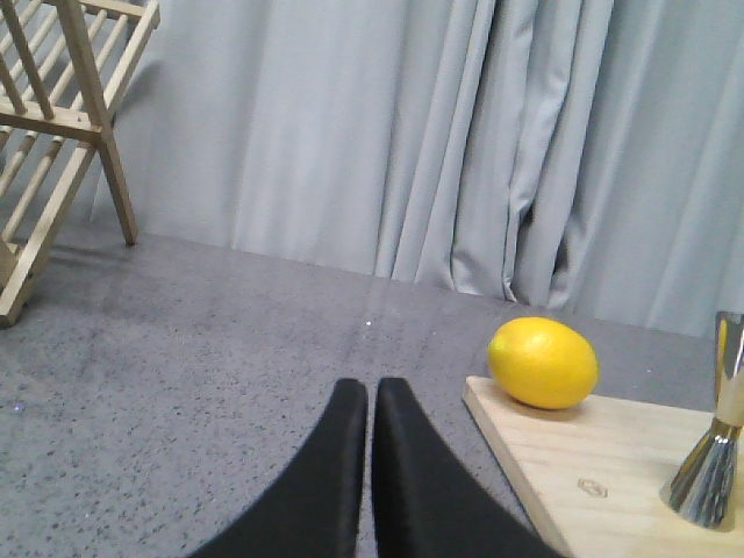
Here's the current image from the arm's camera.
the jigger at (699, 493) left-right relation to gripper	right
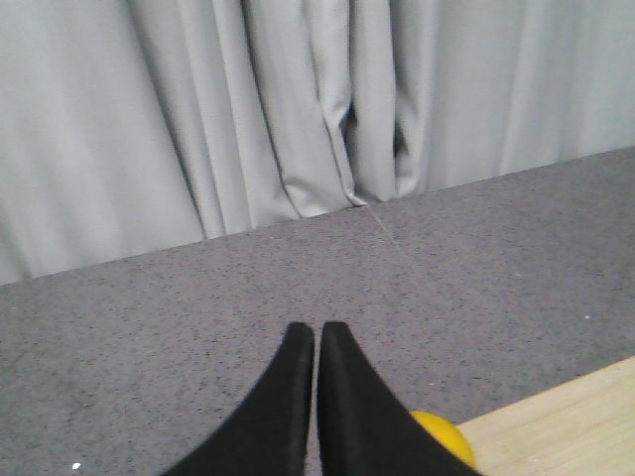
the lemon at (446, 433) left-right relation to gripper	right
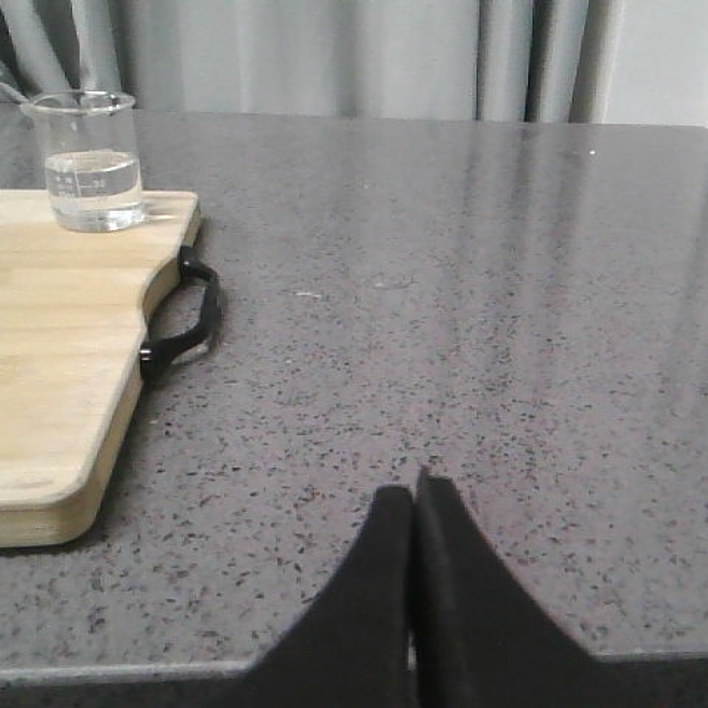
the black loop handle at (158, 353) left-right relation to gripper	left
